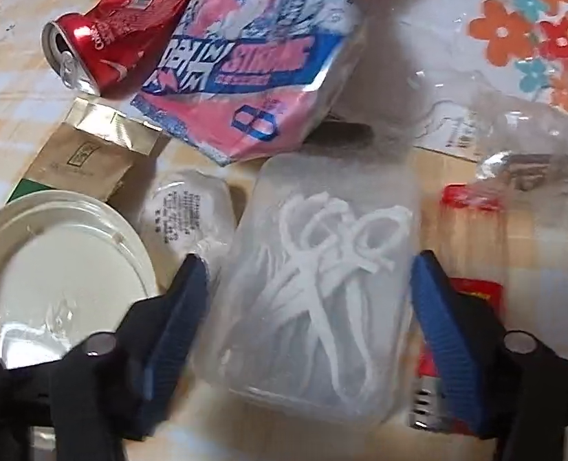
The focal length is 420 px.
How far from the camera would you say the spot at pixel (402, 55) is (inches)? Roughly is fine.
6
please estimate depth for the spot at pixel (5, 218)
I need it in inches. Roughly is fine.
6
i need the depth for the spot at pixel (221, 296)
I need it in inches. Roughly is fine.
5
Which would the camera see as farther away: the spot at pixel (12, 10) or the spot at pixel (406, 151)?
spot at pixel (12, 10)
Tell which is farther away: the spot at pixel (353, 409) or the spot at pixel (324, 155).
spot at pixel (324, 155)
